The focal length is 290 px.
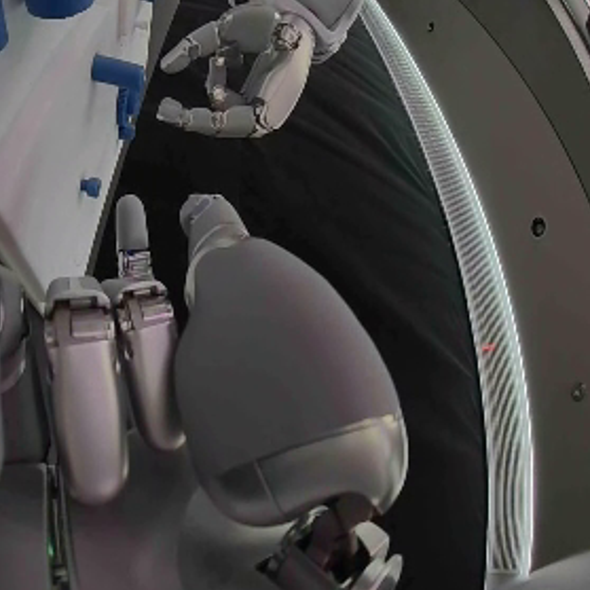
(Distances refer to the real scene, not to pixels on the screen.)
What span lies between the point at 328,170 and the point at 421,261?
0.69 metres

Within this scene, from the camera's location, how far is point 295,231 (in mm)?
1116

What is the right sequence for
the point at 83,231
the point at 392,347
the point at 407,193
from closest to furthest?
the point at 83,231, the point at 392,347, the point at 407,193

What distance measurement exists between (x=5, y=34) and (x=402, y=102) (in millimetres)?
2892

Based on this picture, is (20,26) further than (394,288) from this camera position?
No

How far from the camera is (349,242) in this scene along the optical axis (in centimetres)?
128.4

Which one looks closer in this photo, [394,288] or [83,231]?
[83,231]

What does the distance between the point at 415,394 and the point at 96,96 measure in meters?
1.39

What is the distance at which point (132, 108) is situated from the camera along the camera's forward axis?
0.830 ft

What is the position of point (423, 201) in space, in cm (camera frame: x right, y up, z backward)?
(90.3, 47.1, -186.5)

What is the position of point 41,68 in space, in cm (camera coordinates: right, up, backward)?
(-12.3, 9.2, -8.3)

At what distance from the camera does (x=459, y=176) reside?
200.9 centimetres

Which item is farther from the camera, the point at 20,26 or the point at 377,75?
the point at 377,75

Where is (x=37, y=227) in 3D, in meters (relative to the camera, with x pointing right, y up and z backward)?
(-0.128, 0.025, -0.100)

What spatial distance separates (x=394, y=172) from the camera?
5.761 feet

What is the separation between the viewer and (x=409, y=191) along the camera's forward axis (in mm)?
1788

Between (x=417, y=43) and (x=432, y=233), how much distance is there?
178.2cm

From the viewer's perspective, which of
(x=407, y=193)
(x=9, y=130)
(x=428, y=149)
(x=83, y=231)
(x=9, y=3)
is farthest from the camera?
(x=428, y=149)

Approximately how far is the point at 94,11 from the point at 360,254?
49.48 inches

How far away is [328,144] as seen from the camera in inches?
56.97

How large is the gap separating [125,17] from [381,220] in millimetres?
1445

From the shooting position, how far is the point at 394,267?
4.663ft

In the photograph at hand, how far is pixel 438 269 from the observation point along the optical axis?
169.2cm
